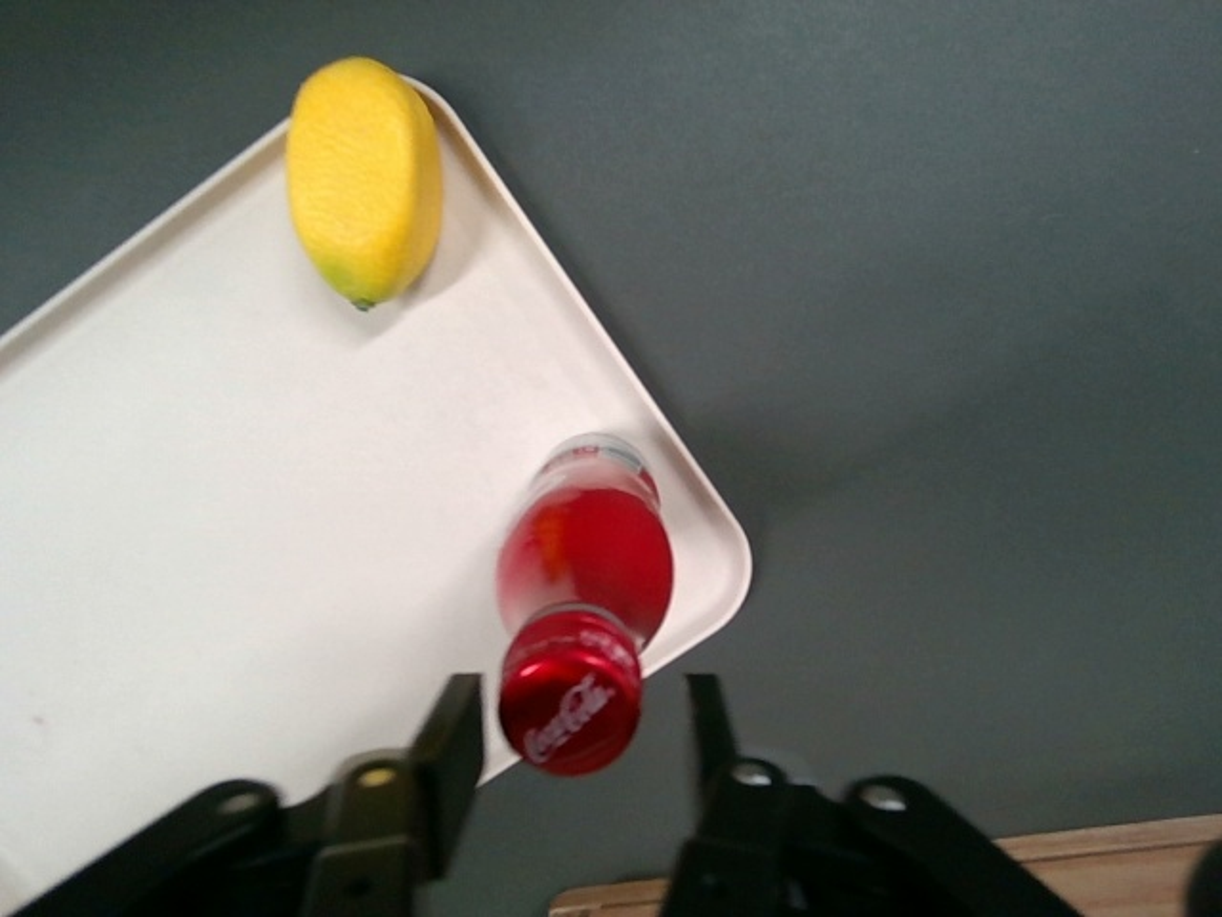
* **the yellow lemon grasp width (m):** 0.05
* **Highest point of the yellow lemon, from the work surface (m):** 0.05
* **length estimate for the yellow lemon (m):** 0.09
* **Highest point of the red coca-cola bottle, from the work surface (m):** 0.18
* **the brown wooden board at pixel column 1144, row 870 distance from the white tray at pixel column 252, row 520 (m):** 0.41
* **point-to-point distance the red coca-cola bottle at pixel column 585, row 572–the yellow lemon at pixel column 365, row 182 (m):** 0.16
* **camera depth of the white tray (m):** 0.31
